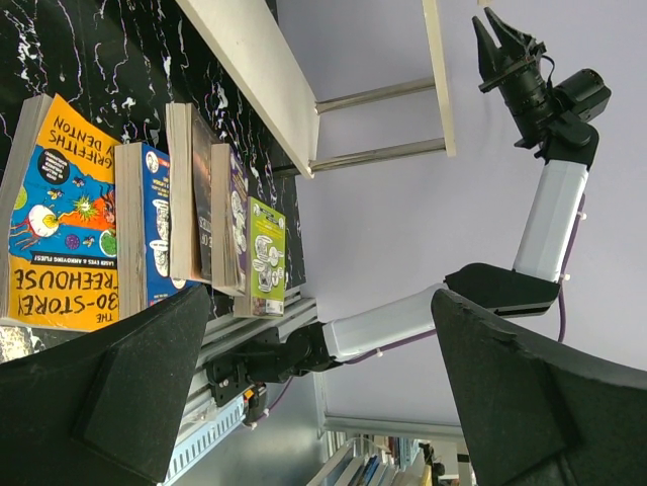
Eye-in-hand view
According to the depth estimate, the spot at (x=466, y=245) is 32 inches from the camera.
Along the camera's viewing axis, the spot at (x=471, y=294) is 20 inches out.
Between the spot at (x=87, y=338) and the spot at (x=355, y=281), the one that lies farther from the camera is the spot at (x=355, y=281).
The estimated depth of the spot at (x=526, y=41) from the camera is 22 inches.
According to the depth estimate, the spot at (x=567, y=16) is 28 inches from the camera.
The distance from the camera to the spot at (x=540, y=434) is 3 inches.
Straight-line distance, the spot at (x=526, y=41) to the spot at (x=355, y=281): 22 inches.
